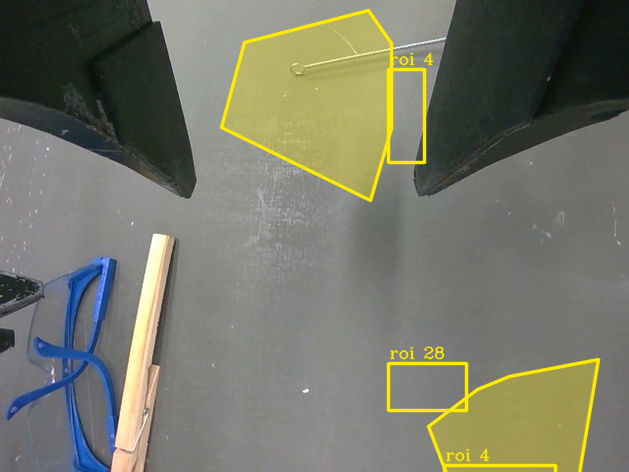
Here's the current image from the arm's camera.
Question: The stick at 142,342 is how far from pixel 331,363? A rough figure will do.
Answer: 12 centimeters.

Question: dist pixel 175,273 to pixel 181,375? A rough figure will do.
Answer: 7 centimeters.

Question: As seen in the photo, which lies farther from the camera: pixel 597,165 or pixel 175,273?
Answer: Pixel 175,273.

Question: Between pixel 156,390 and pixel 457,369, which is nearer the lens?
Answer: Pixel 457,369.

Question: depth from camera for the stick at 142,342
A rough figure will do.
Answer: 25 centimeters.

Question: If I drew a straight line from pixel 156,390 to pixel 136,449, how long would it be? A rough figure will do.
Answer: 4 centimeters.

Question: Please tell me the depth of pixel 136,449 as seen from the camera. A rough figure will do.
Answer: 24 centimeters.

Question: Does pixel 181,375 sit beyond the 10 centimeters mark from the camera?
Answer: Yes.

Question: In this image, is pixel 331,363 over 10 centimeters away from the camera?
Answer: Yes.

